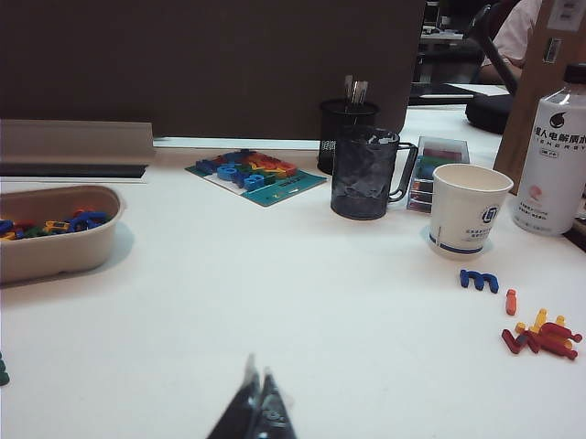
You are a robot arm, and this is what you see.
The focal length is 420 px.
Input: Quick one: depth of the spot at pixel (246, 123)?
Output: 27.4 inches
Input: From the camera's point of view, how much farther is the spot at pixel (510, 342) than the spot at pixel (118, 406)?
Output: 2.4 inches
Input: What is the distance between the camera and the spot at pixel (80, 360)?
Output: 11.8 inches
Input: distance the spot at pixel (277, 102) and the spot at pixel (80, 360)
Output: 19.6 inches
Input: More than 10 inches between the camera and the spot at pixel (277, 102)?
Output: yes
Input: Now determine: the spot at pixel (342, 148) or the spot at pixel (190, 62), which is farther from the camera?
Output: the spot at pixel (190, 62)
Input: Quick check: how far is the spot at pixel (342, 148) from the spot at pixel (118, 406)?
Output: 13.5 inches
